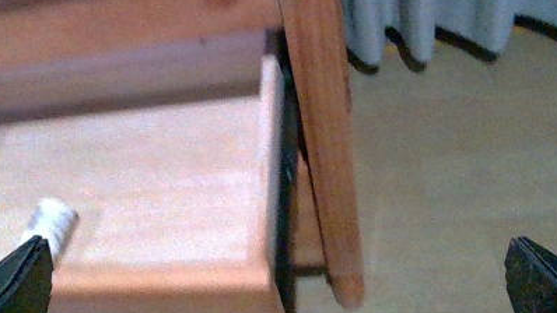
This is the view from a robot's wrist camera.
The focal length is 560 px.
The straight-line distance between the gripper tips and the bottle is 14.6 inches.
